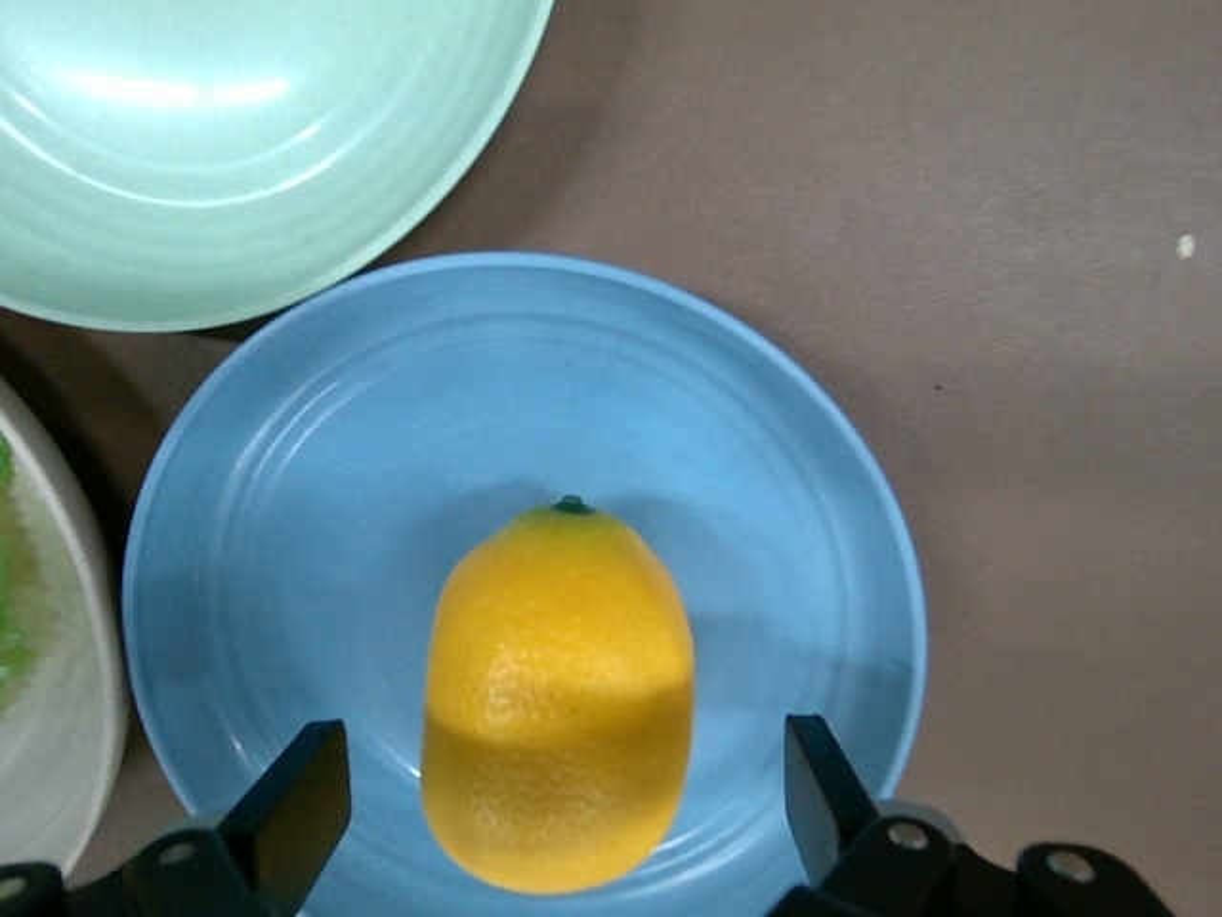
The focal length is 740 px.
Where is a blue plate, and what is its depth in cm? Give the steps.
Location: (764, 478)
Edges: (125, 584), (921, 584)
Span in the image = 921 − 125 = 796 px
Physical span ≈ 18.6 cm
Depth = focal length × physical span / span in the image = 740 × 18.6 / 796 = 17.3 cm
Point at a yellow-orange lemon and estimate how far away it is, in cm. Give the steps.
Location: (558, 698)
Edges: (426, 688), (695, 706)
Span in the image = √((695 − 426)² + (706 − 688)²) = 270 px
Physical span ≈ 5.6 cm
Depth = focal length × physical span / span in the image = 740 × 5.6 / 270 = 15.3 cm
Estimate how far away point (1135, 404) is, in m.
0.183
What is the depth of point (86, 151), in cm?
17.1
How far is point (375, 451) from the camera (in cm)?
18.5
